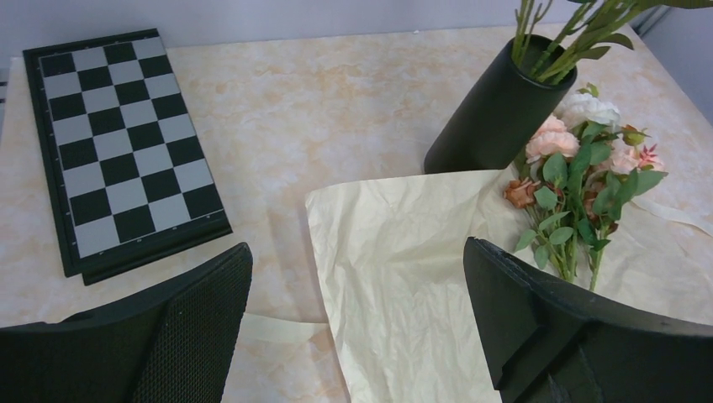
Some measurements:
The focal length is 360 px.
The surface at (46, 172) appears at a camera distance of 38.8 centimetres.
Comparing the surface at (570, 102) and the surface at (328, 248), the more distant object is the surface at (570, 102).
Of the surface at (224, 91) and the surface at (511, 116), the more remote from the camera is the surface at (224, 91).
The picture puts the surface at (436, 362) at a depth of 39.2 centimetres.
The distance between the lens and the surface at (324, 145) is 50.9 centimetres.
As the crow flies, the surface at (46, 172) to the surface at (224, 91) is 23.3 centimetres.
